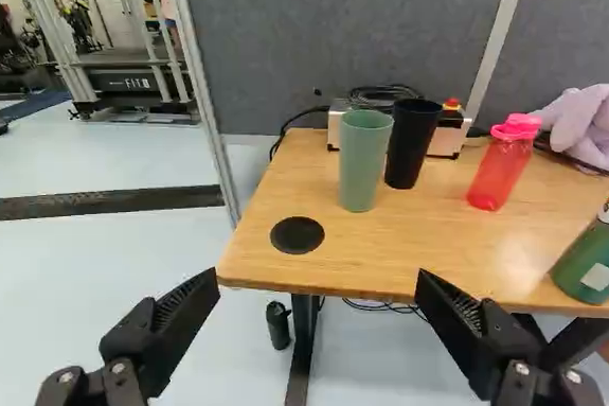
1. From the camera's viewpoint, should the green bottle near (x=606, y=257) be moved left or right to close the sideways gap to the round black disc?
left
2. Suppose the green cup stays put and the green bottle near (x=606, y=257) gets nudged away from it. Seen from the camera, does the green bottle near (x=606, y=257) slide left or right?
right
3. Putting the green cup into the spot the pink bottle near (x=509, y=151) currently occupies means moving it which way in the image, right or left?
right
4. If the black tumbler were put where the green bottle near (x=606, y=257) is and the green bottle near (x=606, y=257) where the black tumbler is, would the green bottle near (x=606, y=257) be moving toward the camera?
no
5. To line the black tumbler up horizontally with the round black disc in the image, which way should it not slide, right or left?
right
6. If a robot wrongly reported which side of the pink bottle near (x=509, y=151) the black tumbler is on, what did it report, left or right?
right
